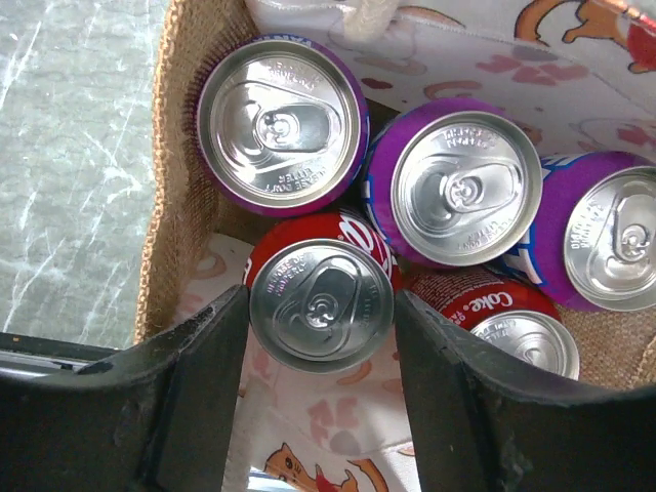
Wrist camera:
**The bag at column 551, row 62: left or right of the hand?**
right

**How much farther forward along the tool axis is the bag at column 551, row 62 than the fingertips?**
4.2 cm

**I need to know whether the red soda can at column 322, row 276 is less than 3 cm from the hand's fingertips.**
yep

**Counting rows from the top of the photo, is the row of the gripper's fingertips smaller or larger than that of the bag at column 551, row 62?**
larger

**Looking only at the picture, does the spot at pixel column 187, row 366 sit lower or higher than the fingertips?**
lower

